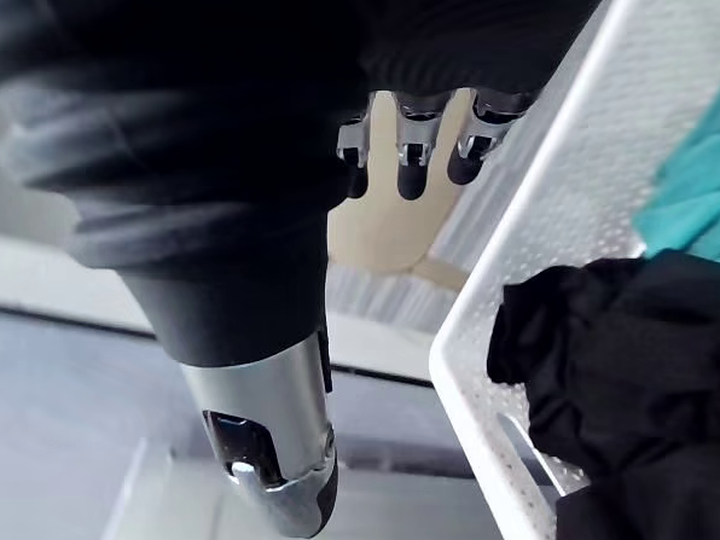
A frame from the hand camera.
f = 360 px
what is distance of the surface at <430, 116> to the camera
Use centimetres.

The surface at <430, 116> sits about 13.4 cm away.

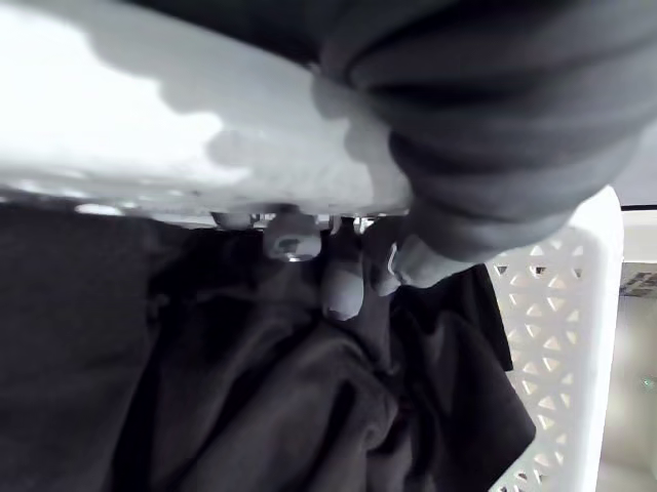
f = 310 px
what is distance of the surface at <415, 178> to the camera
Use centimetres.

The surface at <415, 178> sits about 6.0 cm away.

